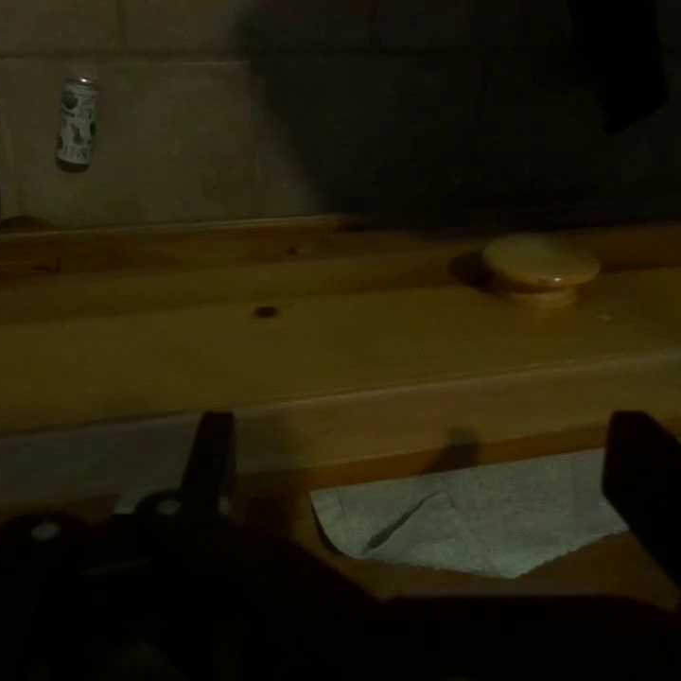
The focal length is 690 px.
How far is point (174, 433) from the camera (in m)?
0.215
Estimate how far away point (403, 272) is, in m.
0.306
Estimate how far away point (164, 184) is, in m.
0.901
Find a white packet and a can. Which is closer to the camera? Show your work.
White packet: at (487, 515), depth ~ 43.3 cm
Can: at (76, 123), depth ~ 84.1 cm
Comparison: 43.3 < 84.1
Answer: white packet
